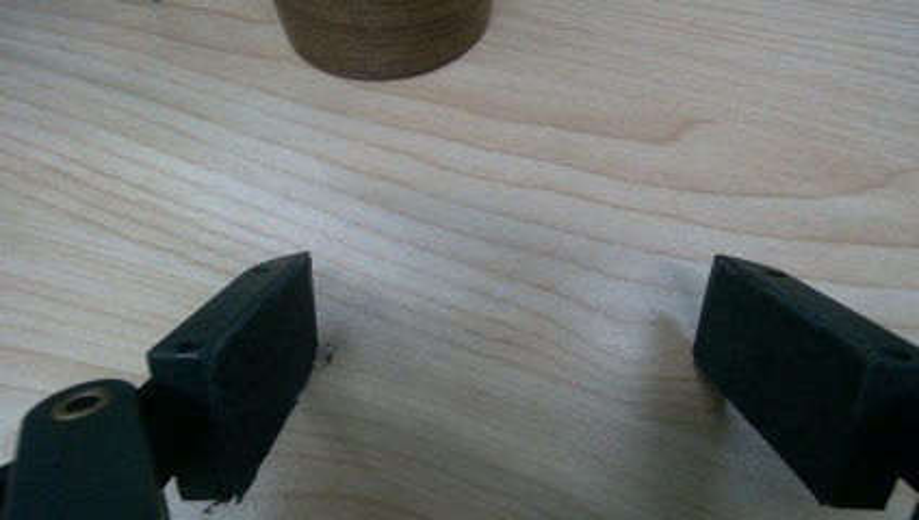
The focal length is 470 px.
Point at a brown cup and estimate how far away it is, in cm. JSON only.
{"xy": [365, 37], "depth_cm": 12.6}
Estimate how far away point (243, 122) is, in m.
0.13
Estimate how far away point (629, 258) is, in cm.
11.2
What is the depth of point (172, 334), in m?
0.06
